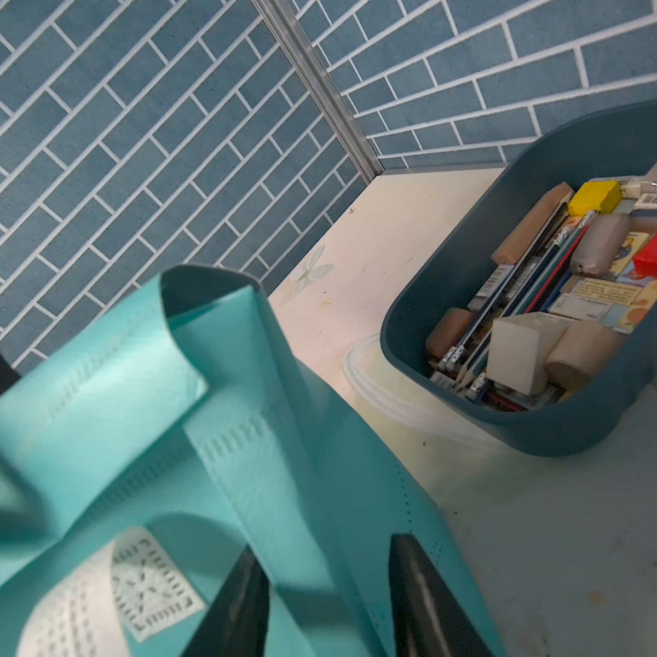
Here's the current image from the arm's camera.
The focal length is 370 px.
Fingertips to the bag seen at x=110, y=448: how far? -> 5.7 cm.
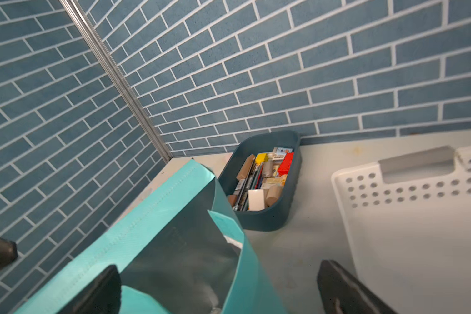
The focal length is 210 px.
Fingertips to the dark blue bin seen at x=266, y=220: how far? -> 29.4 cm.
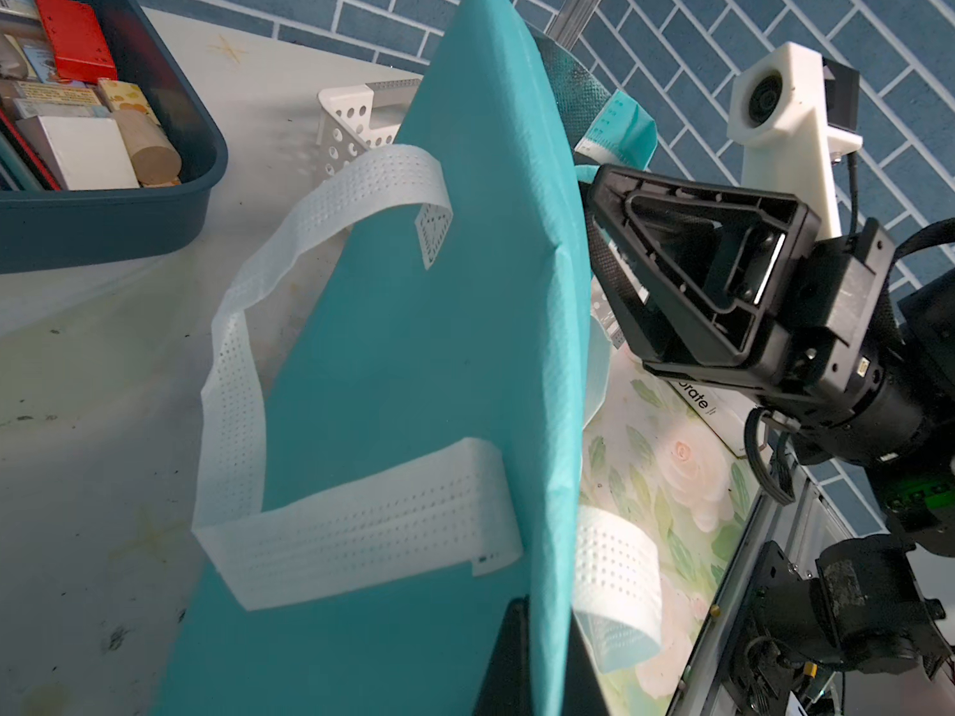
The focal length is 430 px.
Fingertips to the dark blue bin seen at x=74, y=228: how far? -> 30.3 cm.
